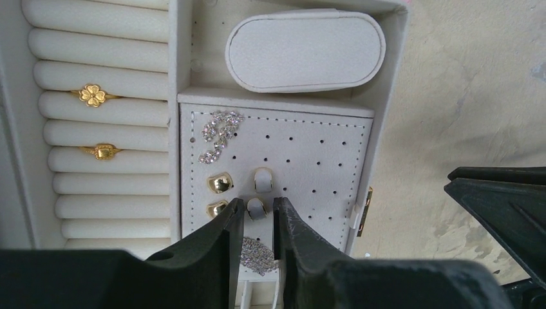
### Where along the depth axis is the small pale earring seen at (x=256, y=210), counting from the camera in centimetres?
15.0

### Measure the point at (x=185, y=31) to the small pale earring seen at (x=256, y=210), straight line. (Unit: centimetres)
9.6

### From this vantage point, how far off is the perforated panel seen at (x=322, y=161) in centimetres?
14.7

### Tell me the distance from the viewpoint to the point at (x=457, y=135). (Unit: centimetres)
24.5

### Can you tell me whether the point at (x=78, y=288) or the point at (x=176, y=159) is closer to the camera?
point at (x=78, y=288)

